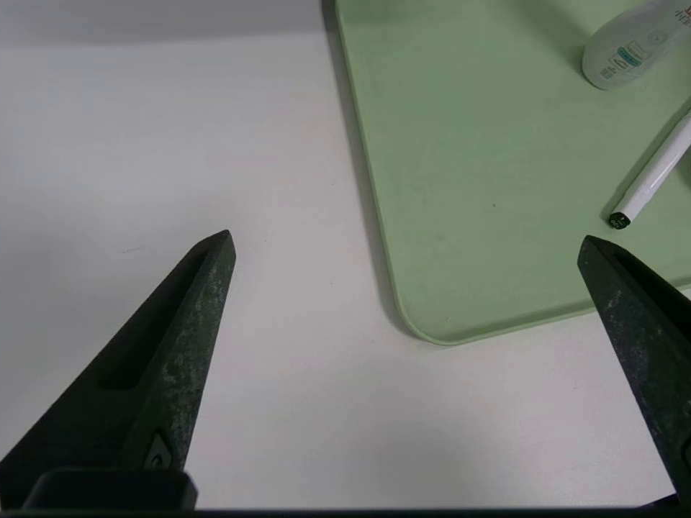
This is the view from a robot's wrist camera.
The real-world distance between the point at (484, 435) and the point at (301, 375) is approximately 12.6 cm.
Looking through the camera, the point at (188, 352) is about 9.0 cm away.
From where the picture was taken, the point at (484, 435) is about 29.6 cm away.
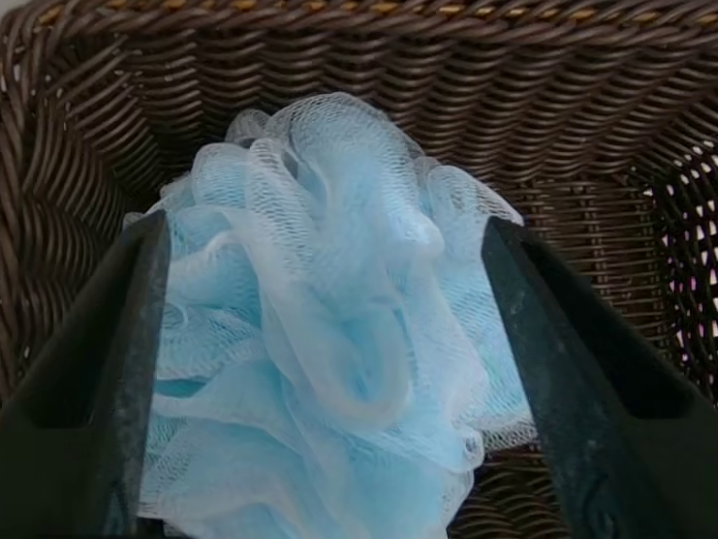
The real-world distance between the point at (16, 519) and the point at (467, 109) is approximately 20.9 cm.
Looking through the camera, the point at (65, 266) is about 18.5 cm away.
From where the picture was taken, the point at (41, 279) is about 17.0 cm away.
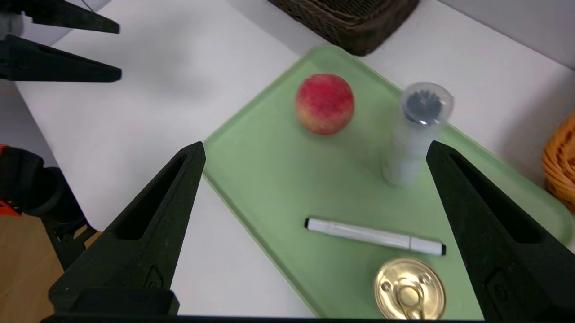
The real-world distance between the point at (386, 194) and the point at (506, 252) is approximately 28.5 cm.
Looking through the camera, the point at (358, 307) is about 31.0 cm away.
From where the picture was taken, the point at (200, 279) is about 35.3 cm away.
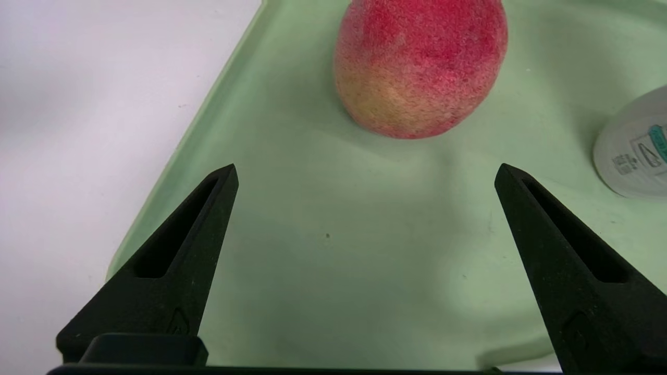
The real-world distance between the point at (450, 147) and the point at (83, 277) is approximately 20.5 cm.
Looking through the camera, the point at (261, 192) is about 17.8 cm away.
From where the picture was taken, the point at (83, 277) is about 17.7 cm away.
